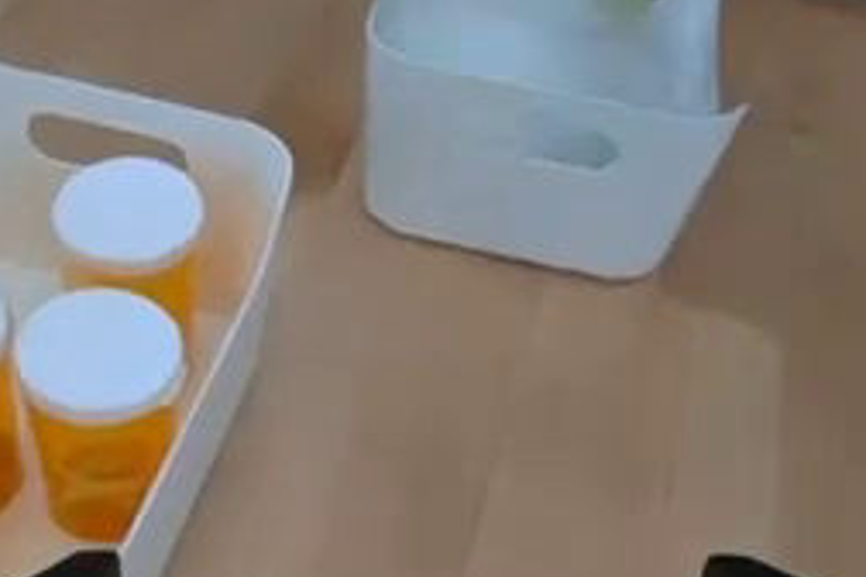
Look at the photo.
Along the camera's viewing axis, the white cap at column 132, row 200 is 13.2 inches out.
The span of the white cap at column 132, row 200 from edge to edge is 1.8 inches.
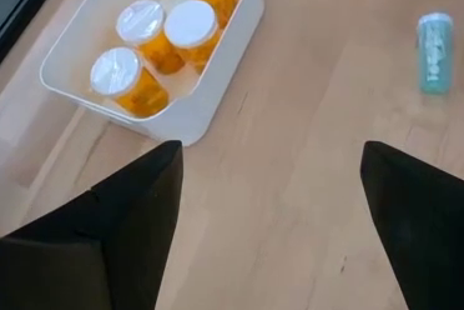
Along the camera's viewing axis, the small teal bottle at column 435, row 24 is 13.1 inches out.
